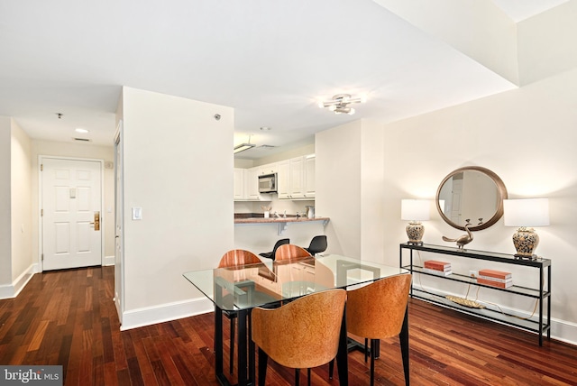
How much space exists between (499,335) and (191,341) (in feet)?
9.29

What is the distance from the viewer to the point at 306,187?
5523 millimetres

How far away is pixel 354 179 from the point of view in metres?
4.37

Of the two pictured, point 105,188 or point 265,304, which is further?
point 105,188

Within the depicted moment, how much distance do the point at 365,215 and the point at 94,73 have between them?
11.4 ft

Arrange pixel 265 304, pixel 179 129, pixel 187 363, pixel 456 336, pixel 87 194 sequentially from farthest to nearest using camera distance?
1. pixel 87 194
2. pixel 179 129
3. pixel 456 336
4. pixel 187 363
5. pixel 265 304

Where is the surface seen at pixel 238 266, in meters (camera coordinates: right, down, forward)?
(-0.45, 0.66, 2.78)

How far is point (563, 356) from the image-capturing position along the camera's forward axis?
2492 millimetres

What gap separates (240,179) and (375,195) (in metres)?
3.71

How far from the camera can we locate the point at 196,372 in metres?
2.29

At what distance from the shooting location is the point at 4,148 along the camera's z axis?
408 centimetres

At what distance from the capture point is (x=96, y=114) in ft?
13.1

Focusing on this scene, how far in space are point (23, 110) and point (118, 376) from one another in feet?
11.3

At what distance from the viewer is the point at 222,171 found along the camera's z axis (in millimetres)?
3639

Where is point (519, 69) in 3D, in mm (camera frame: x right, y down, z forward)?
(2296, -1222, 3070)

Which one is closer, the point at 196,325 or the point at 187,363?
the point at 187,363

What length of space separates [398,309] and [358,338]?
104cm

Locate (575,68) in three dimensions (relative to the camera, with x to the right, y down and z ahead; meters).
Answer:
(2.53, -1.10, 2.73)

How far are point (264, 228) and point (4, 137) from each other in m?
3.63

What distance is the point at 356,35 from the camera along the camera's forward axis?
7.10 feet

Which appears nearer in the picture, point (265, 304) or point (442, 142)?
point (265, 304)

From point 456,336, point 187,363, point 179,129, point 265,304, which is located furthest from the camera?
point 179,129

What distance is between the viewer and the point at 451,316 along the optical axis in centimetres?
335
